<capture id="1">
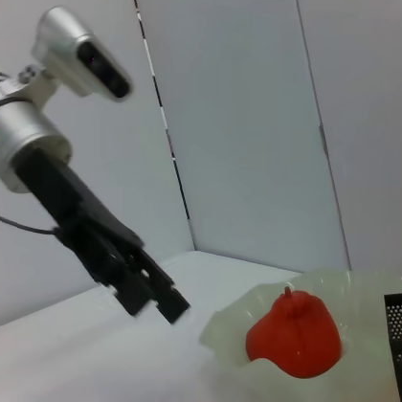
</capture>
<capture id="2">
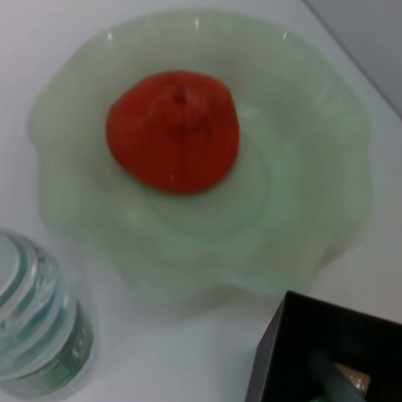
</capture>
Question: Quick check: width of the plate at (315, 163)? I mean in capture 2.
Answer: Something like 22.3 cm.

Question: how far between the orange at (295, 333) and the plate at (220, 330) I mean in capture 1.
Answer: My estimate is 7.7 cm.

